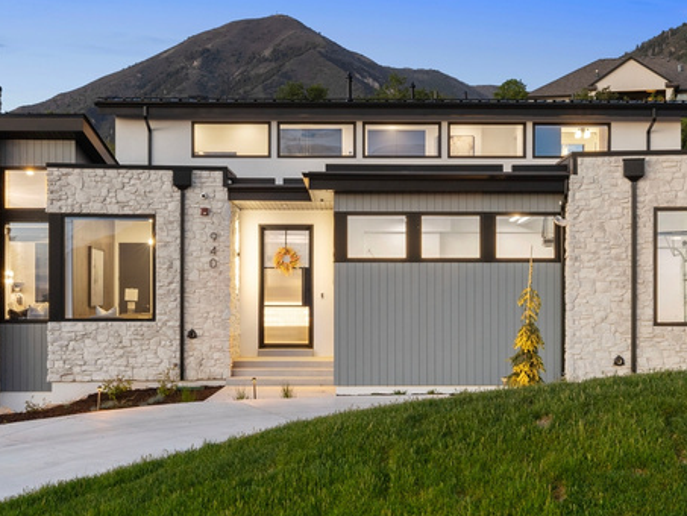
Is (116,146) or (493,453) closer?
(493,453)

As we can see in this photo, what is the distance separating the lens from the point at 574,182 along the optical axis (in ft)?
43.0

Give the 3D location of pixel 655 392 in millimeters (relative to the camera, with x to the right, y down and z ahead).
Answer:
(2673, 1147, 6538)

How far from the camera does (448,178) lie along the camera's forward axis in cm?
1296

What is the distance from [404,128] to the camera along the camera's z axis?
63.1ft

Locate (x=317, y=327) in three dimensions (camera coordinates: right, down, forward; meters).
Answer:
(-0.50, 1.43, 16.10)

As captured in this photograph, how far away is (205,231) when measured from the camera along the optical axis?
1410cm

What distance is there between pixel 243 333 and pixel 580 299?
668cm

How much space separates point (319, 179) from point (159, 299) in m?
3.52

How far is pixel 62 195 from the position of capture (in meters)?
13.8

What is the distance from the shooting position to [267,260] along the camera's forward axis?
635 inches

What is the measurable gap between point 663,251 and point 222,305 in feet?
24.9

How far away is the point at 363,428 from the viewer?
641 cm

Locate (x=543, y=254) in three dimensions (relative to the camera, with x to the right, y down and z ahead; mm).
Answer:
(3415, -52, 13294)

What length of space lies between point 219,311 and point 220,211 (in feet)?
5.79

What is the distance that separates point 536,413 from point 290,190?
8.71 meters

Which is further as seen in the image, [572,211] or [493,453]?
[572,211]

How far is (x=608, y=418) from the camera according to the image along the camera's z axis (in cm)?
587

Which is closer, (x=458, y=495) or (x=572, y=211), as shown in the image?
(x=458, y=495)

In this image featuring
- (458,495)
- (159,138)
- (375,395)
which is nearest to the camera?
(458,495)

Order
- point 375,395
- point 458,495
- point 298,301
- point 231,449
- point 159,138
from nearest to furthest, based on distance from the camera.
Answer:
point 458,495
point 231,449
point 375,395
point 298,301
point 159,138

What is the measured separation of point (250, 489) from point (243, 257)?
34.8ft

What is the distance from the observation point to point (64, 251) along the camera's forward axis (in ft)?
45.6
